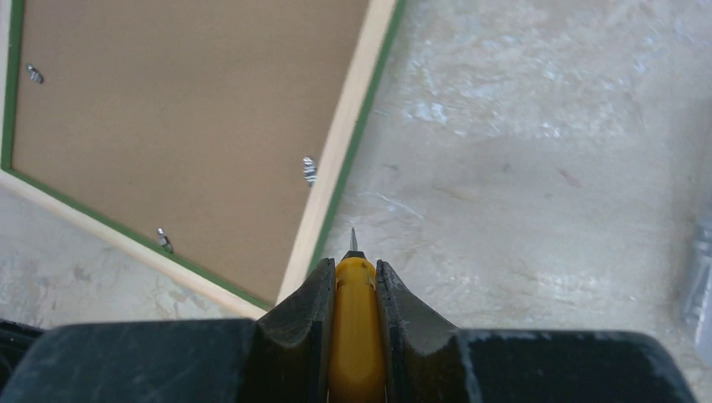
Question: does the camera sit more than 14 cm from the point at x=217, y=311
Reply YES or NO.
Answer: YES

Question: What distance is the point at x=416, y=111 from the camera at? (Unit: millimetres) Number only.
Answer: 235

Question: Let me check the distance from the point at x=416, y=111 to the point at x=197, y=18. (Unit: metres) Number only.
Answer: 0.172

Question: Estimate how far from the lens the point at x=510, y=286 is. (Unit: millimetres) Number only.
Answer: 235

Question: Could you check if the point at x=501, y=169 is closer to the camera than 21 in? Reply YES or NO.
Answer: YES

